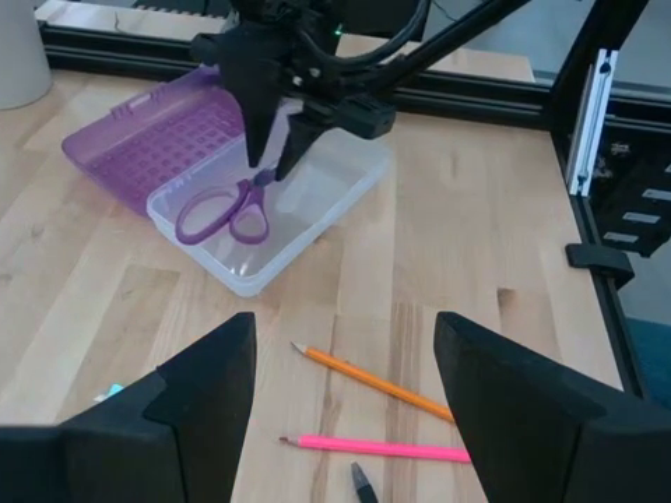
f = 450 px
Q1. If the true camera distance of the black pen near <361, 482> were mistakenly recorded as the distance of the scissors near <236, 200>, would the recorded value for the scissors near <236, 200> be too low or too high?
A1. Too low.

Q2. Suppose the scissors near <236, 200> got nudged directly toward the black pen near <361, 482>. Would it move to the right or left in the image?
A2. Right.

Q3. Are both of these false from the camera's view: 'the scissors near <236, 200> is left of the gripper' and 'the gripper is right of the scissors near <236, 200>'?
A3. No.

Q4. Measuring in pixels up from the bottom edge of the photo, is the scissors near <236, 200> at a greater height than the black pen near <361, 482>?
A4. Yes.

